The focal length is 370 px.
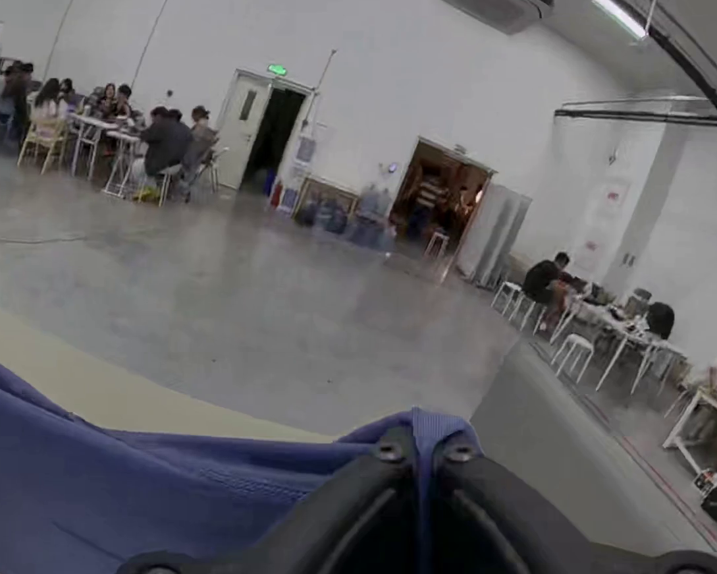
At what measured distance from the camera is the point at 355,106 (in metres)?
5.90

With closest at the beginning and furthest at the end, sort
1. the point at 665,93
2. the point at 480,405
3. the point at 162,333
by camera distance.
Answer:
the point at 480,405 → the point at 162,333 → the point at 665,93

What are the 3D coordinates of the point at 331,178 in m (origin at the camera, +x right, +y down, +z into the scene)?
(-0.500, -1.858, 6.322)

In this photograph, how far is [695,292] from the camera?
4518 mm

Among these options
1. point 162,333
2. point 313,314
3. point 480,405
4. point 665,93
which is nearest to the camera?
point 480,405

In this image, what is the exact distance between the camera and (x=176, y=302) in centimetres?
251.7

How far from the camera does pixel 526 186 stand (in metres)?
6.51

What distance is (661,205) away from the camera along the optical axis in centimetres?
550.4

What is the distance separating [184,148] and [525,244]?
20.387ft

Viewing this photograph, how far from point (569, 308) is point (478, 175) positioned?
3.34 meters

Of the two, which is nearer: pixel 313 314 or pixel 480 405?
pixel 480 405

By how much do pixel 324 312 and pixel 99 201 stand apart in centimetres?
289.7

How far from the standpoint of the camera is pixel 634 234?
18.859 feet

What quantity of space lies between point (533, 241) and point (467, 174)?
6.297ft

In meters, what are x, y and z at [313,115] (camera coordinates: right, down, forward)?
(-0.845, -2.870, 5.913)

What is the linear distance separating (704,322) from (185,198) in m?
8.20

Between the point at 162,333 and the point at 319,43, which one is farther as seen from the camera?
the point at 319,43

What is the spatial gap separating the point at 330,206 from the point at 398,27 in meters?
3.35

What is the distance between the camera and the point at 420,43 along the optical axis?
5503 mm

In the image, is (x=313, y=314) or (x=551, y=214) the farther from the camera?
(x=551, y=214)

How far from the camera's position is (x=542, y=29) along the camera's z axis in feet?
17.47

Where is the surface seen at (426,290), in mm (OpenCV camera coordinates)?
(937, 48, 5078)

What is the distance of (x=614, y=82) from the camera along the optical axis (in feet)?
18.30
